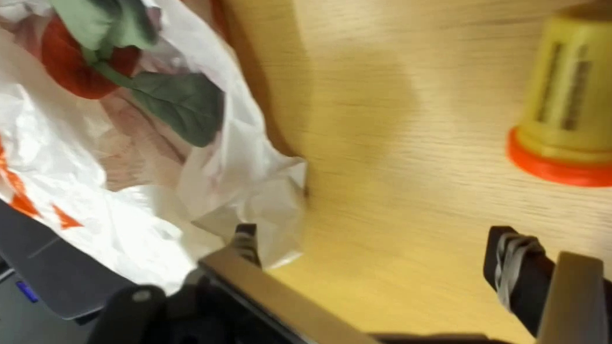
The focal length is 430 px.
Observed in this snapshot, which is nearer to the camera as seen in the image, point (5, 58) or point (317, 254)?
point (5, 58)

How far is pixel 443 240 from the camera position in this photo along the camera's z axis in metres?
0.303

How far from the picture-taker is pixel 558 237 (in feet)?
0.795

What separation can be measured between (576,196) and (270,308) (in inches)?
7.69

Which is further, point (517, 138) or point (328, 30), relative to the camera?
point (328, 30)

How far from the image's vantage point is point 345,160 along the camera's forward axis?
1.043 ft

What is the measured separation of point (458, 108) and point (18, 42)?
11.92 inches

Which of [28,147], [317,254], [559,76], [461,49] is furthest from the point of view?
[317,254]

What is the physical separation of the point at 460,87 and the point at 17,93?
277mm

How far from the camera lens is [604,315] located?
0.314 ft

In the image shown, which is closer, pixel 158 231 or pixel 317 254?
pixel 158 231

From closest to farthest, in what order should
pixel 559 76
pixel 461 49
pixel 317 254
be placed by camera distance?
pixel 559 76
pixel 461 49
pixel 317 254

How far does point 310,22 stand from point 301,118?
7.8 centimetres

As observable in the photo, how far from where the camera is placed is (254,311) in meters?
0.091

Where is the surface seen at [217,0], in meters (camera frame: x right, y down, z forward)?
(-0.062, -0.119, 0.296)

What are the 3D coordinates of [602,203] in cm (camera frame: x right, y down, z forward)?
(14.6, 1.6, 21.5)

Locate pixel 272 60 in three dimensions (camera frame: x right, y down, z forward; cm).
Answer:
(-2.4, -7.9, 30.4)

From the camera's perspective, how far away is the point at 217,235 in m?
0.294

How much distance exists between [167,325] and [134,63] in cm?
27.1

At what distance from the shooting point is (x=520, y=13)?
0.616 ft

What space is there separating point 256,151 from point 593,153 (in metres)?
0.214

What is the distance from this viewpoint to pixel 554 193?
22.8cm

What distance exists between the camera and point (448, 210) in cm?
28.2
